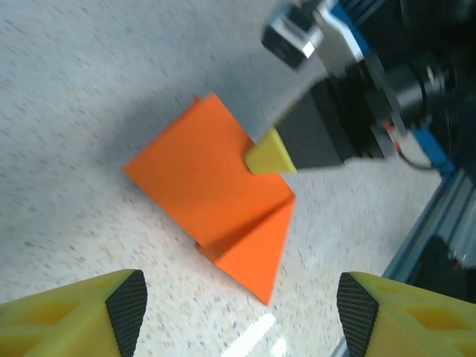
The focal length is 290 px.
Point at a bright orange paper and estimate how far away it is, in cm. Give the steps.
Position in the image: (235, 211)
Endpoints: (166, 129), (281, 250)
Span in the image = √((281 − 166)² + (250 − 129)²) = 167 px
Real span ≈ 13.8 cm
Distance from the camera = focal length × real span / span in the image = 290 × 13.8 / 167 = 24.0 cm
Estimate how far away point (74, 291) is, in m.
0.073
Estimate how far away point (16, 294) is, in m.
0.204
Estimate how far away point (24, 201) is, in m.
0.225
